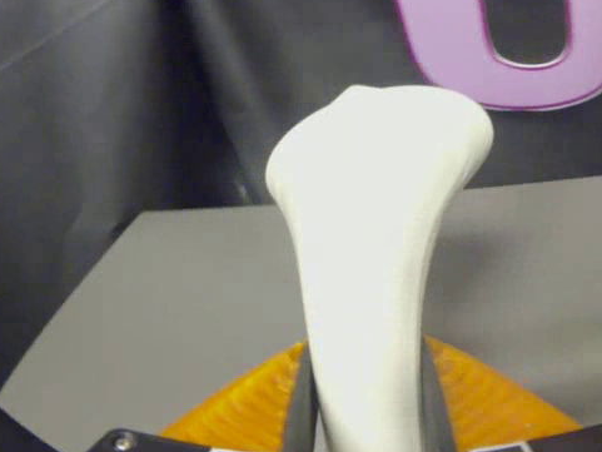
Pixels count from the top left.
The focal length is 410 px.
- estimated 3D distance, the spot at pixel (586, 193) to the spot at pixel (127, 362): 0.385m
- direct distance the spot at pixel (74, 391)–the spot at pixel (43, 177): 0.291m
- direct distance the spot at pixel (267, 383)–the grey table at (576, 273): 0.205m
